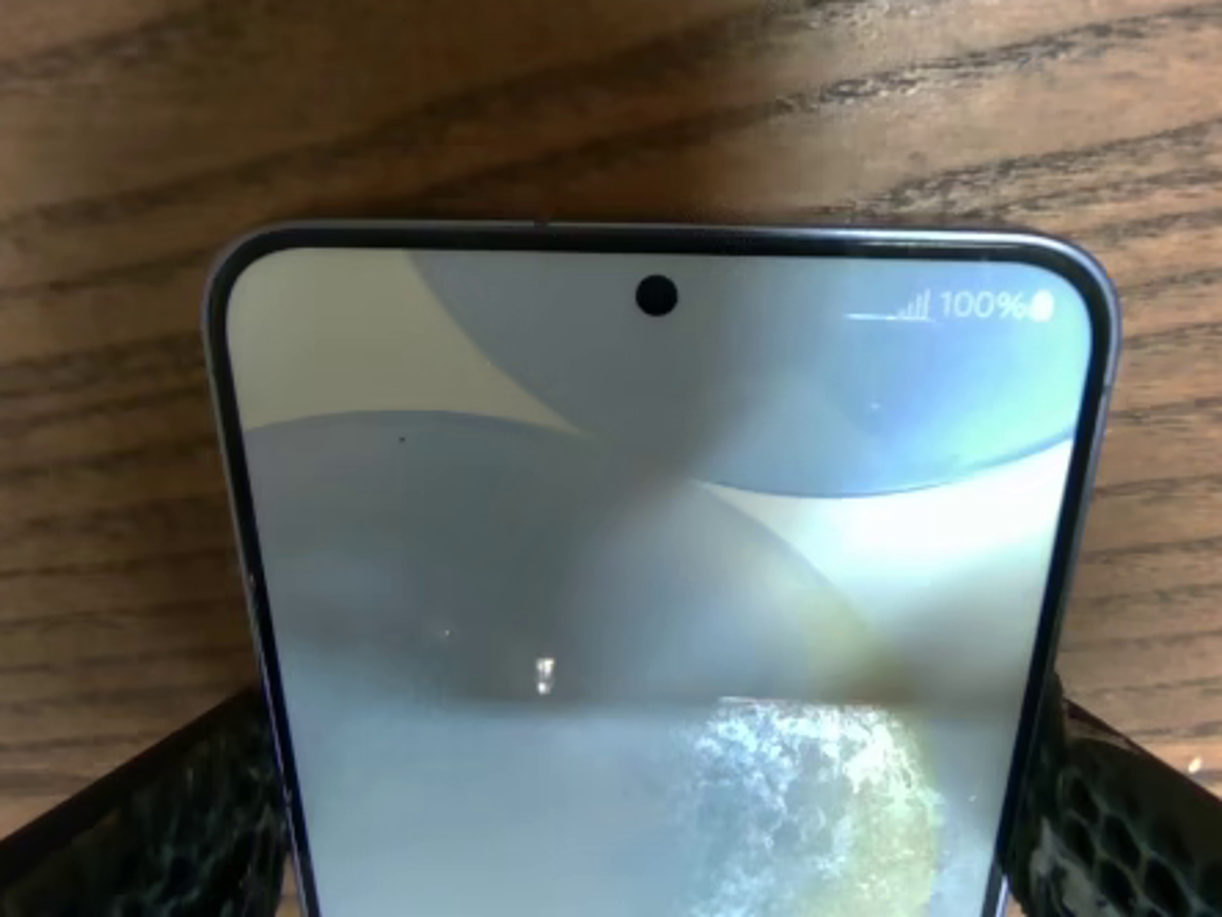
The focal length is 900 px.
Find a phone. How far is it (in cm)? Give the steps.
Position in the image: (661, 466)
Opposite edges: (246, 570), (1069, 570)
Size in the image = 1069 - 246 = 823 px
True size ≈ 7.8 cm
Distance = focal length * true size / size in the image = 900 * 7.8 / 823 = 8.5 cm
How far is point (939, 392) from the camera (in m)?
0.078
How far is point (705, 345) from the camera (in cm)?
7.7
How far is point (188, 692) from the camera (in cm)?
9.7
